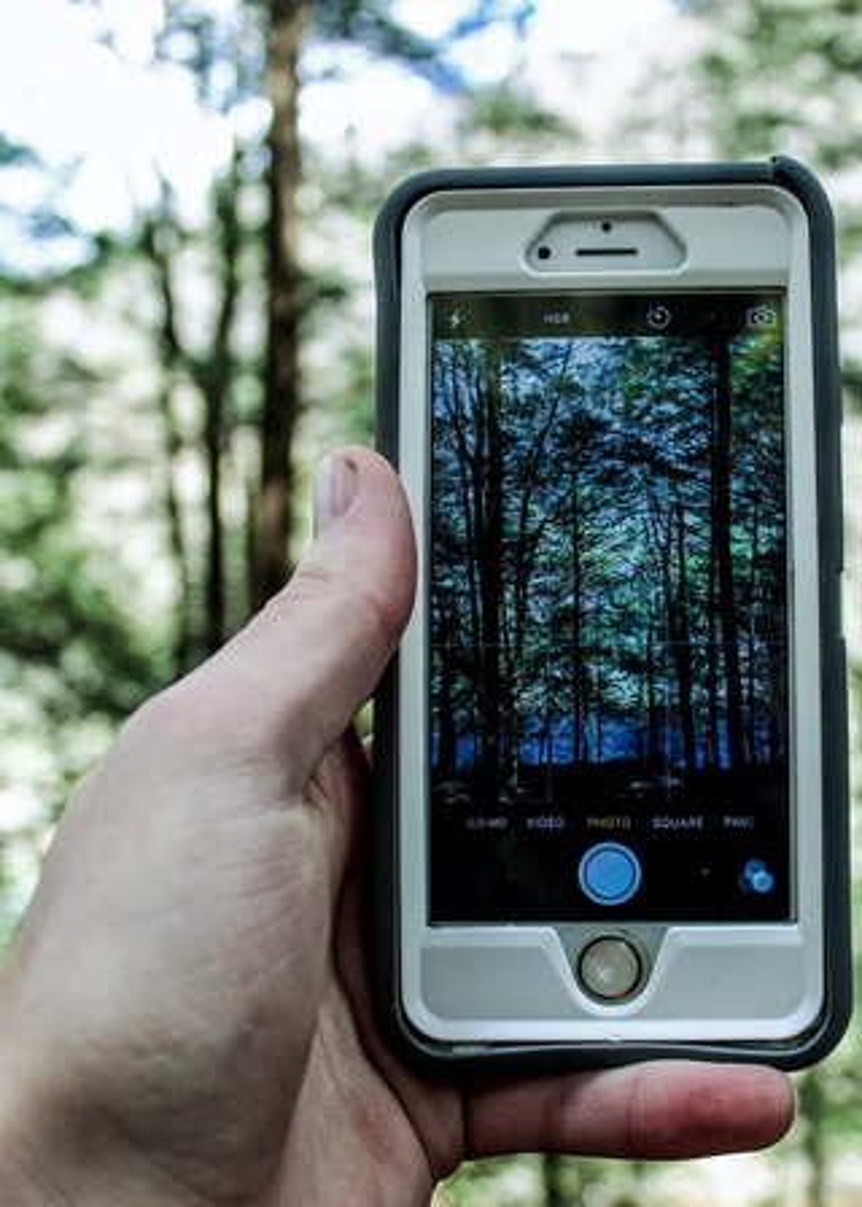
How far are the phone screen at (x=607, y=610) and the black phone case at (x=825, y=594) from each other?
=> approx 3.6 centimeters
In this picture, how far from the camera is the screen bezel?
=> The camera is 35.5 centimeters from the screen bezel.
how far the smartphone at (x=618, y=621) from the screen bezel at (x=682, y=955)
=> About 5.7 centimeters.
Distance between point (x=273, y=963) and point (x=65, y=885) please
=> Just about 3.3 centimeters.
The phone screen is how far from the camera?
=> It's roughly 36.4 centimeters from the lens.
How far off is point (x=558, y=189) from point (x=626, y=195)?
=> Straight line: 1.1 centimeters.
